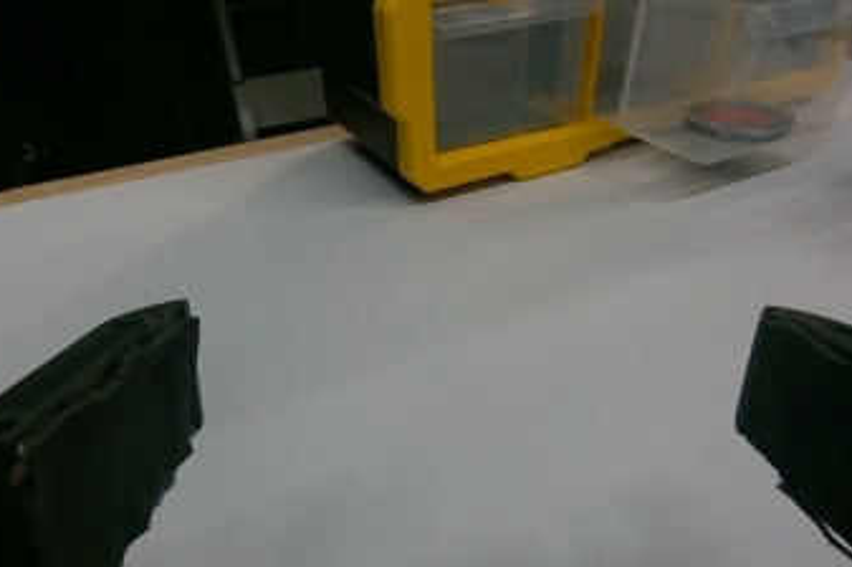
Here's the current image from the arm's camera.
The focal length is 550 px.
Question: Give me the range from the camera to the disc at (736, 120).
Answer: 295 mm

Question: the disc at (736, 120), width
Answer: 22 mm

